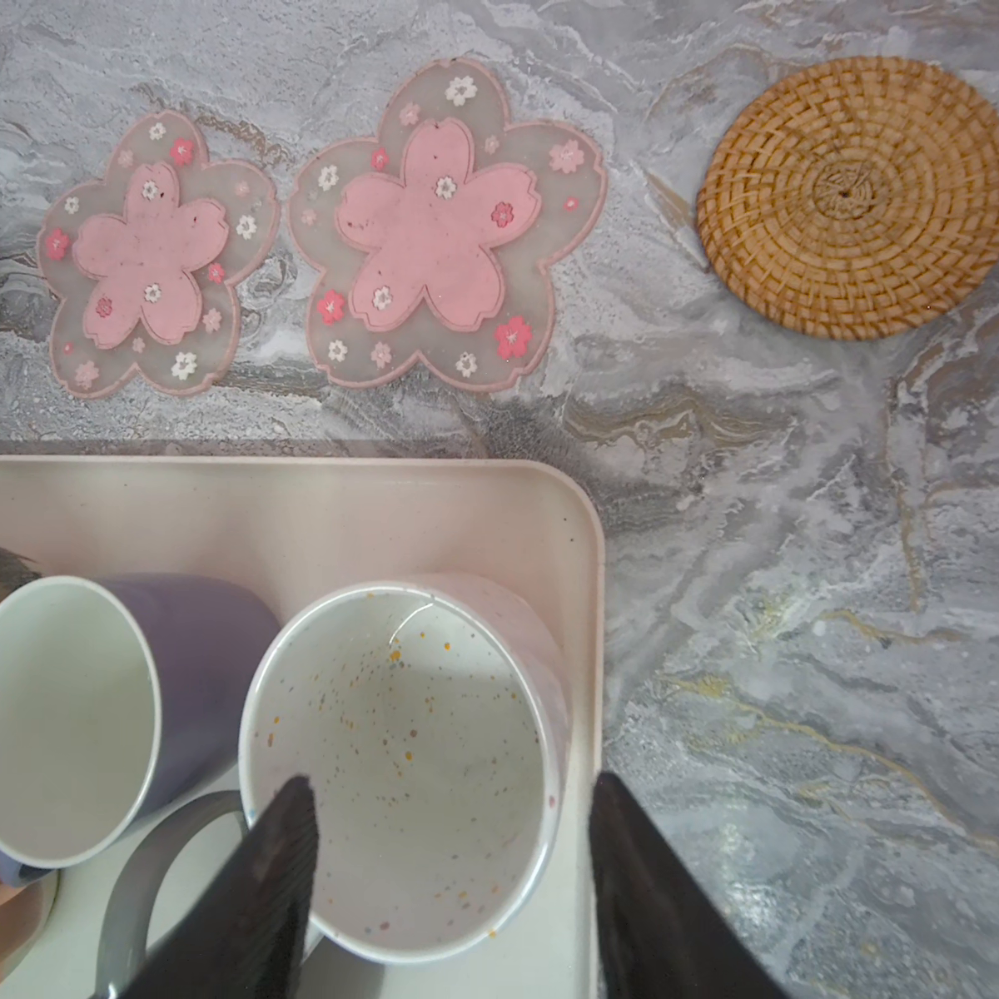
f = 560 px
Input: how far left or right do the fingers have to go to be in line with the tray located at (296, 529)
In millimetres, please. Roughly is fine. Answer in JSON. Use signs: + is right.
Output: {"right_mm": -68}
Input: how far left or right do the fingers have to go to be in line with the white speckled cup located at (407, 692)
In millimetres, please. Roughly is fine. Answer in JSON. Use signs: + is right.
Output: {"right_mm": -15}
Input: Along the approach vector, what's the offset from the TCP to the white speckled cup located at (407, 692), in millimetres? Roughly is fine. Answer in JSON.
Output: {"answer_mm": 113}
Input: Tool tip moves 70 mm along its heading. Still short of the tray located at (296, 529) afterwards? Answer in JSON.
Output: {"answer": true}
